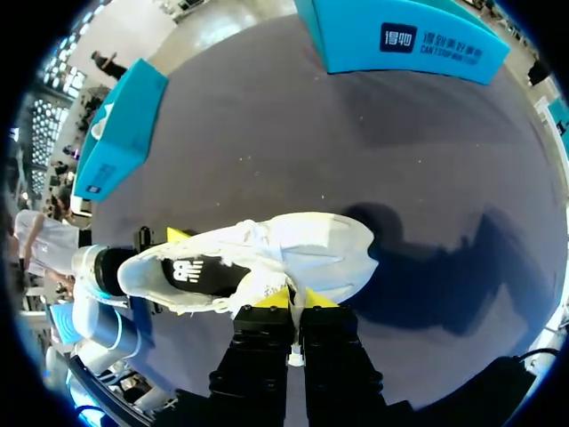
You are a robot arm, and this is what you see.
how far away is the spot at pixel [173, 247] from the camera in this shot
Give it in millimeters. Estimated at 165mm.
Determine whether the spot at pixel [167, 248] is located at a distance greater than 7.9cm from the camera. Yes.
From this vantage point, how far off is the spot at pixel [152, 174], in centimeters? It's roughly 29.3cm from the lens.
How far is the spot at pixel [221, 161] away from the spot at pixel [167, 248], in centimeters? ~14.6cm
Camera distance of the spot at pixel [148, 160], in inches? Roughly 11.9in.
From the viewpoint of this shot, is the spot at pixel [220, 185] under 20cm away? No.
